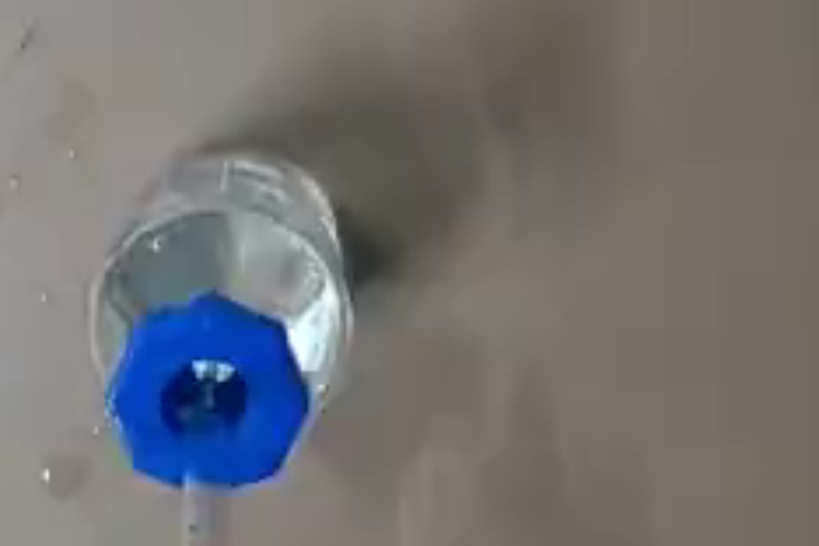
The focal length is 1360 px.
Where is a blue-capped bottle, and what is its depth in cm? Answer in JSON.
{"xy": [222, 295], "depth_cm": 25.6}
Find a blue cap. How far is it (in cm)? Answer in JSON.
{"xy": [208, 390], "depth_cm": 24.6}
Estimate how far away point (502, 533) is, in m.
0.363
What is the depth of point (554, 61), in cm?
33.2
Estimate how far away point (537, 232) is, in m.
0.343
